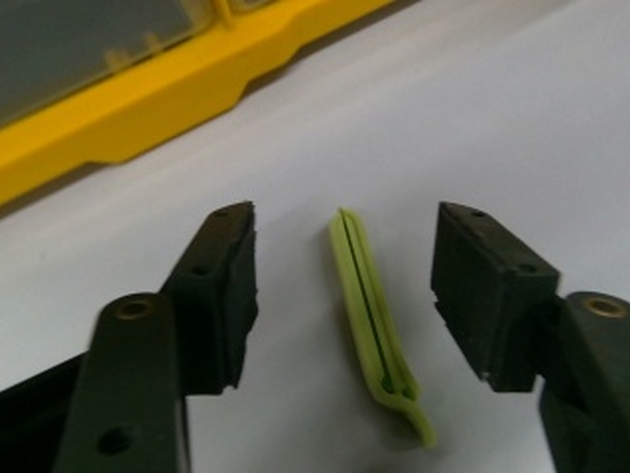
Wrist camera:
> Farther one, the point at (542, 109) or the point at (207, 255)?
the point at (542, 109)
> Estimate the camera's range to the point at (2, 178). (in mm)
roughly 138 mm
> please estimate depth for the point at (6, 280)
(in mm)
roughly 143 mm
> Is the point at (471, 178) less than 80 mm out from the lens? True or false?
false
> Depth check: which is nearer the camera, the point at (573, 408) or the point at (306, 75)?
the point at (573, 408)
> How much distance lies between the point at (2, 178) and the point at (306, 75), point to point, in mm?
roughly 112 mm
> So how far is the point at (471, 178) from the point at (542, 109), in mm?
roughly 40 mm
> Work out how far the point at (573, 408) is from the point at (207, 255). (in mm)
roughly 66 mm
